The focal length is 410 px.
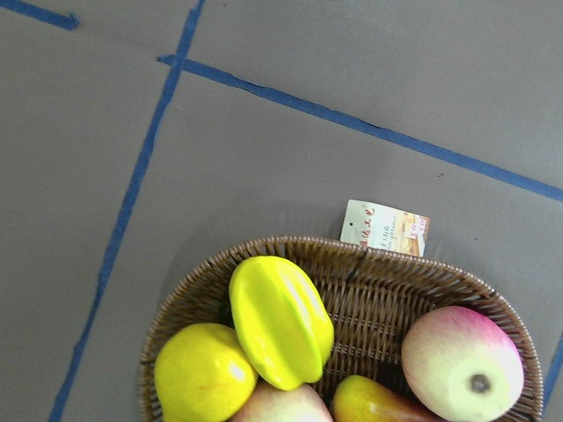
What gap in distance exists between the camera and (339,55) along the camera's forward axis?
0.345 meters

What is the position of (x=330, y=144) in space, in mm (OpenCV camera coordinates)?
(41, -56, 349)

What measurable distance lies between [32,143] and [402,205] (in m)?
0.319

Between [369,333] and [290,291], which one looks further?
[369,333]

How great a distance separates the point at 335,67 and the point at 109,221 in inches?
9.19

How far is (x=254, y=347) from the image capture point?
11.09 inches

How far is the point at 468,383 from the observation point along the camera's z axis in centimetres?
27.7

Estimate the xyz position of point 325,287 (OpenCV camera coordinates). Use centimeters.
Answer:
(3.7, 6.6, 34.6)

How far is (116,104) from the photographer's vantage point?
1.125ft

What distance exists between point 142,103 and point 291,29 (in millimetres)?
141

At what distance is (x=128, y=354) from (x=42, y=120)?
21.3 cm

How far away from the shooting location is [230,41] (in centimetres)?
34.2

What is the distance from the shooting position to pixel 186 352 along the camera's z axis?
0.274m

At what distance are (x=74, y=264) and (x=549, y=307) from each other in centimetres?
41.8

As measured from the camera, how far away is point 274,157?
34.8 centimetres

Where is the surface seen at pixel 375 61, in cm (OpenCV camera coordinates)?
(7.9, -12.7, 34.6)

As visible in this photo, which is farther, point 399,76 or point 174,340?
point 399,76

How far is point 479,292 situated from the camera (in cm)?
31.4

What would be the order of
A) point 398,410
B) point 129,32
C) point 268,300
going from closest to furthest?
1. point 268,300
2. point 398,410
3. point 129,32

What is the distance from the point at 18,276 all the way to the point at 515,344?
414 mm

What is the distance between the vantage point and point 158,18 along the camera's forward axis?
1.116 ft

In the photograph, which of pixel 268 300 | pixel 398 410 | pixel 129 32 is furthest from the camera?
pixel 129 32

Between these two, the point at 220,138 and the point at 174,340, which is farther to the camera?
the point at 220,138
